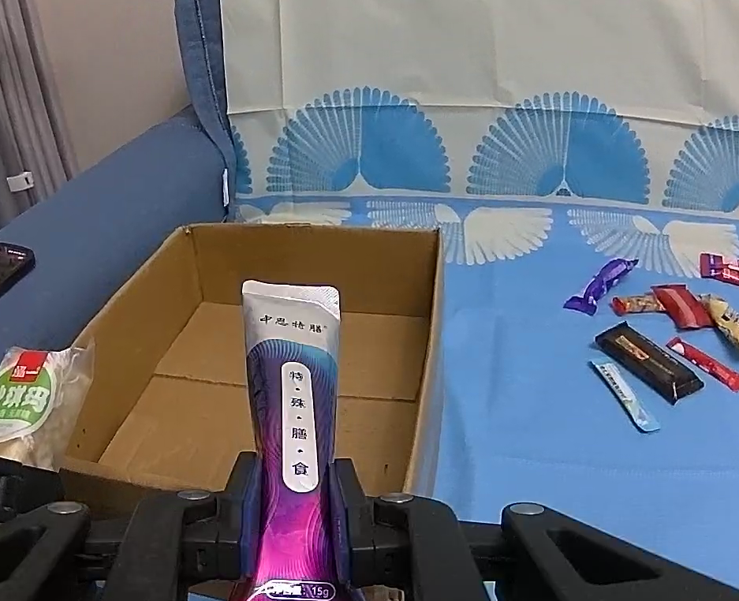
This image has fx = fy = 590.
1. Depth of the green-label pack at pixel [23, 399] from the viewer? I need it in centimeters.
About 21.1 centimeters
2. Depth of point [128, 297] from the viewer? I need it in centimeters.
About 52.0 centimeters
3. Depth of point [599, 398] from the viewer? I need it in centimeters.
About 54.1 centimeters
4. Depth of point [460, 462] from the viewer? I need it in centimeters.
About 49.0 centimeters
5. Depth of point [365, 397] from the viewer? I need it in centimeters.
About 52.9 centimeters
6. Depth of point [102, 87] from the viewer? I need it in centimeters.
About 108.5 centimeters
